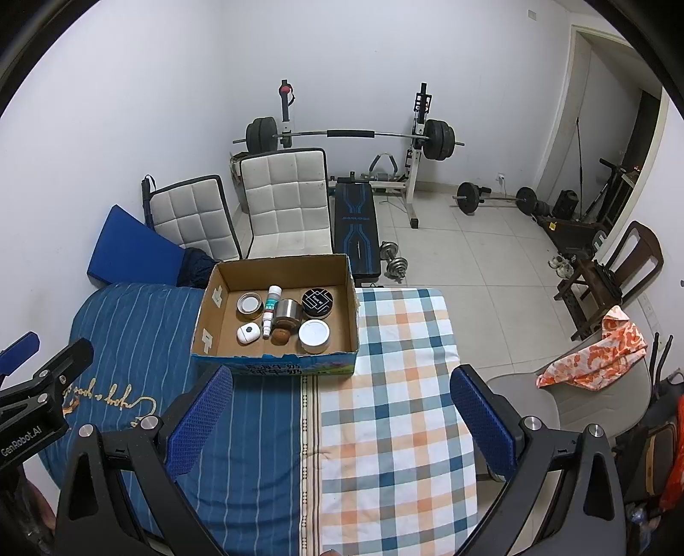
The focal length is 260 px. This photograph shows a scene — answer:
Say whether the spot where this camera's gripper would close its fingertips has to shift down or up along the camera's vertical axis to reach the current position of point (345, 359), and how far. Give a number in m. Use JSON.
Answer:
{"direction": "down", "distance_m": 0.085}

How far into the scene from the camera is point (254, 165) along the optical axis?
1008 mm

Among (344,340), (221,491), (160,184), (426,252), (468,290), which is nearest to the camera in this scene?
(221,491)

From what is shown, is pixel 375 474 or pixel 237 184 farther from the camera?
pixel 237 184

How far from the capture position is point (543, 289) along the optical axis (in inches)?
61.77

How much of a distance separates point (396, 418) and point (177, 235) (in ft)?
3.724

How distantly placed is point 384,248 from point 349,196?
1.670 ft

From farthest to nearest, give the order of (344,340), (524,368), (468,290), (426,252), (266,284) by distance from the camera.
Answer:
(426,252) > (468,290) > (524,368) > (266,284) > (344,340)

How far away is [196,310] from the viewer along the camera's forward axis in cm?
62.3

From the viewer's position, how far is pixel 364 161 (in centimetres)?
199.5

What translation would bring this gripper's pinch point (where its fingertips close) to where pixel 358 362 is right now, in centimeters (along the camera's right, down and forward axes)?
(3.7, 11.6, 41.6)

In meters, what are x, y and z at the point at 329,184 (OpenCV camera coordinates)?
(-0.085, -0.867, 2.022)

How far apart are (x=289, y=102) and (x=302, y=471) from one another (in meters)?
1.959

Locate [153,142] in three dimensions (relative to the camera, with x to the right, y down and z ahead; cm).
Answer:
(-86.2, -68.7, 84.3)

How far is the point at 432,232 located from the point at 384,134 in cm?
81.5

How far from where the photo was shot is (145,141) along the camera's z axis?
0.789m

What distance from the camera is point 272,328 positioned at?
23.28 inches

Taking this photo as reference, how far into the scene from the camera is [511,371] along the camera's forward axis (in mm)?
1212

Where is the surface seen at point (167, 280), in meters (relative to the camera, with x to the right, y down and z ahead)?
(-0.714, -0.044, 0.925)

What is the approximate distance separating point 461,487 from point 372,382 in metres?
0.299

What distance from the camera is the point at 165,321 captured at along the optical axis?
1.951 feet

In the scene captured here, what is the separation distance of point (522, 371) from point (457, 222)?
4.275 ft

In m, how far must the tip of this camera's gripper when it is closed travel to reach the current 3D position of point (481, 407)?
0.072

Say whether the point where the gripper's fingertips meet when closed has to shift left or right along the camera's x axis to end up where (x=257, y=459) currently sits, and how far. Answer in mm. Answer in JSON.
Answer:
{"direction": "left", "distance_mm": 160}

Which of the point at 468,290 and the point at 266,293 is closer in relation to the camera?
the point at 266,293

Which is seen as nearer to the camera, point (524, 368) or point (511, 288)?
point (524, 368)

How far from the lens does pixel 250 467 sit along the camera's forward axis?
40.4 centimetres
